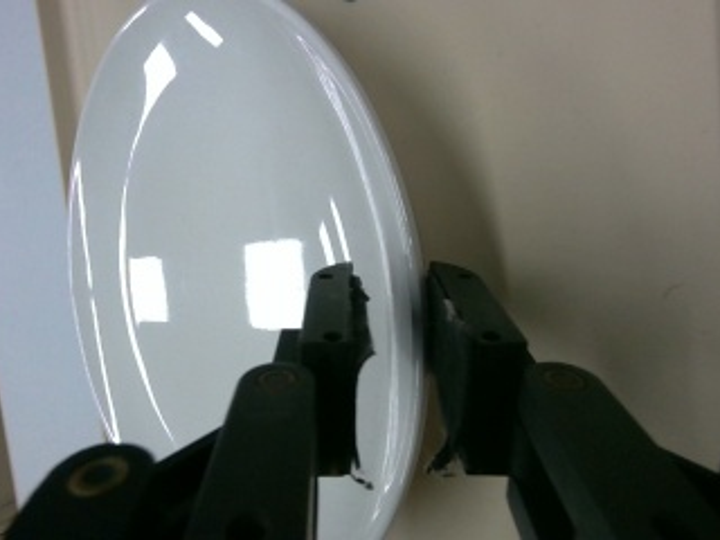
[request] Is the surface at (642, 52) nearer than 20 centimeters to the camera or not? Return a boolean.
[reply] true
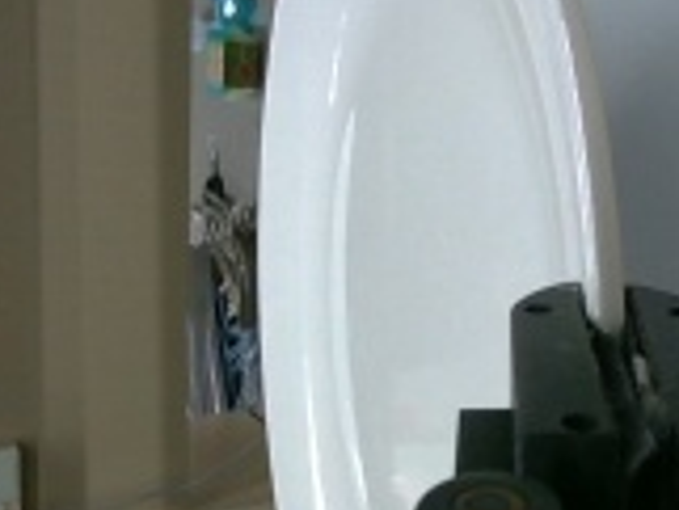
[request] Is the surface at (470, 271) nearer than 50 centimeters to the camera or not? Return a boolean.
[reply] true
